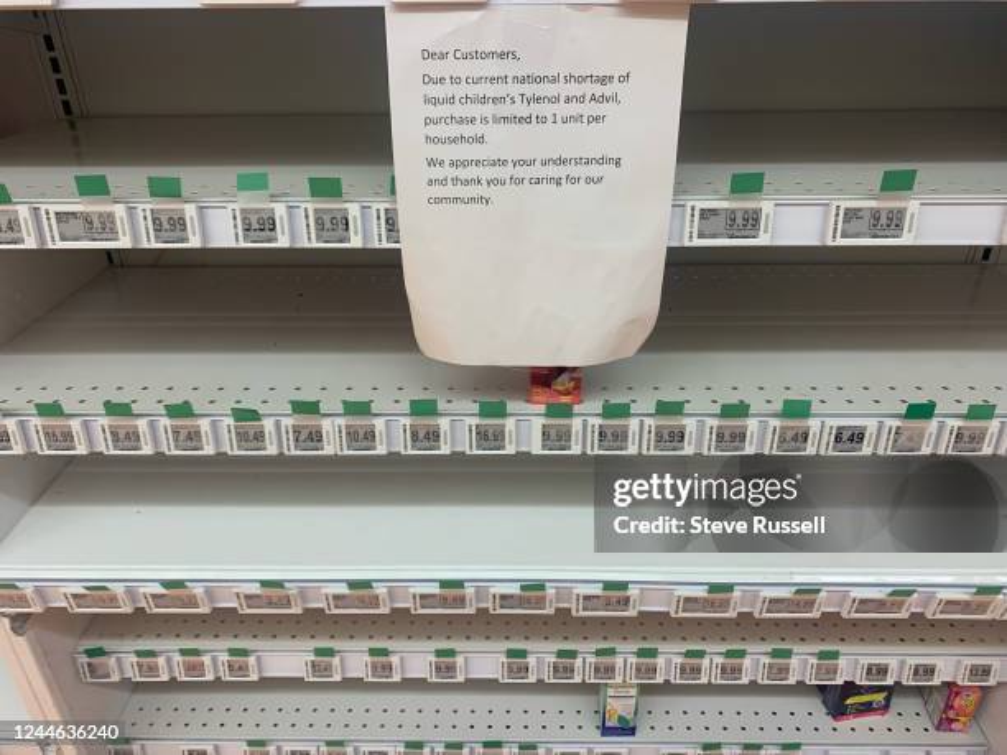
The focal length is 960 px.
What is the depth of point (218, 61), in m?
1.13
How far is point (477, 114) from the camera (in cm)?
79.0
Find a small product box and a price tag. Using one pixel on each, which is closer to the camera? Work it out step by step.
Small product box: pixel (856, 699), depth ≈ 118.2 cm
Price tag: pixel (86, 226), depth ≈ 84.2 cm
Comparison: 84.2 < 118.2
Answer: price tag
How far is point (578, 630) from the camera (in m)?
1.13
